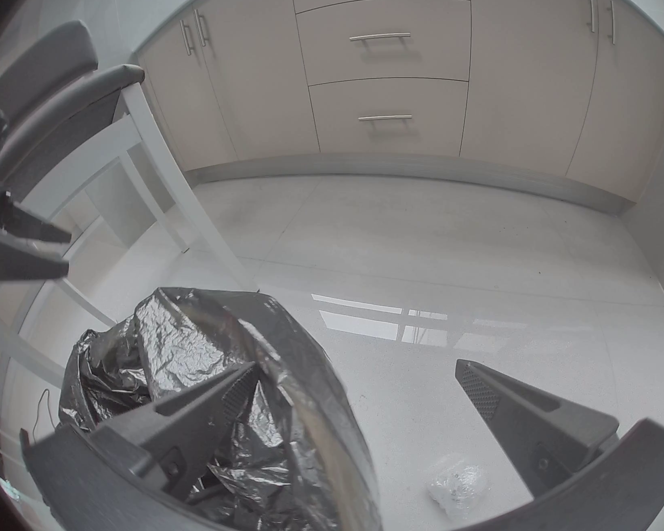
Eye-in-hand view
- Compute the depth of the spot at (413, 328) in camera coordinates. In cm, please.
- About 33 centimetres.
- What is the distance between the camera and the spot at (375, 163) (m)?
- Roughly 0.68 metres.
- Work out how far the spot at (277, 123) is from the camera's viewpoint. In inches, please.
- 24 inches or so.
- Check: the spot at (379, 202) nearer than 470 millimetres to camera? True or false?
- false
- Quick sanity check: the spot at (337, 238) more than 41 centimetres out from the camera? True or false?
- true
